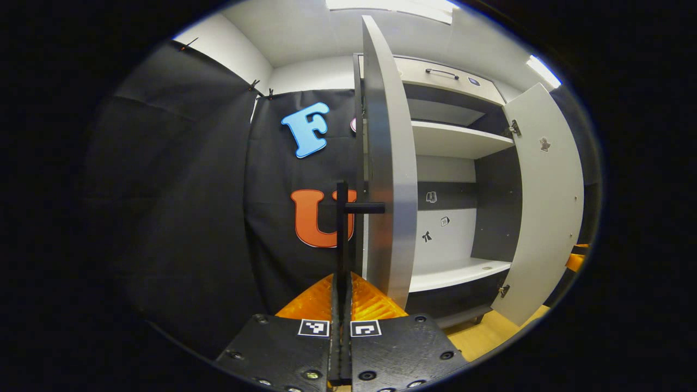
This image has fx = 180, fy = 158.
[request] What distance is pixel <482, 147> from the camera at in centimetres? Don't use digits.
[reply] Forty centimetres
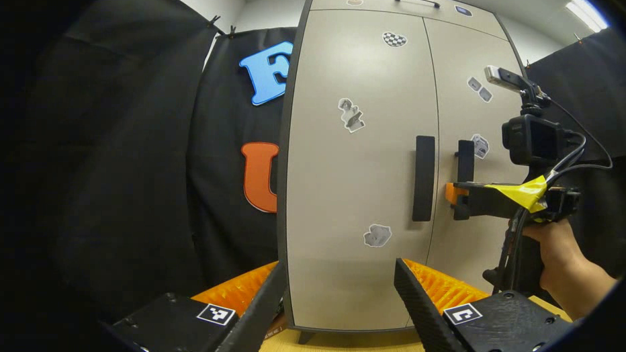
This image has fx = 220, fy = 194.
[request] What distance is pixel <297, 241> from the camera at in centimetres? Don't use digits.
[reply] Thirty-four centimetres
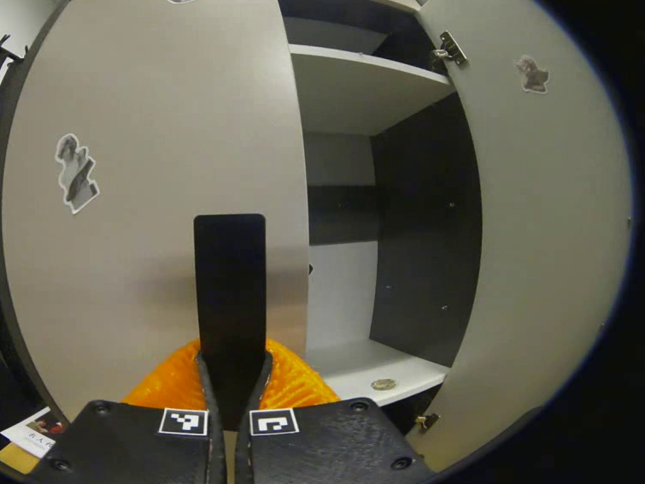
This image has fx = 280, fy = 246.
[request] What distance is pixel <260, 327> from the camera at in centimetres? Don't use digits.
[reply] Twelve centimetres
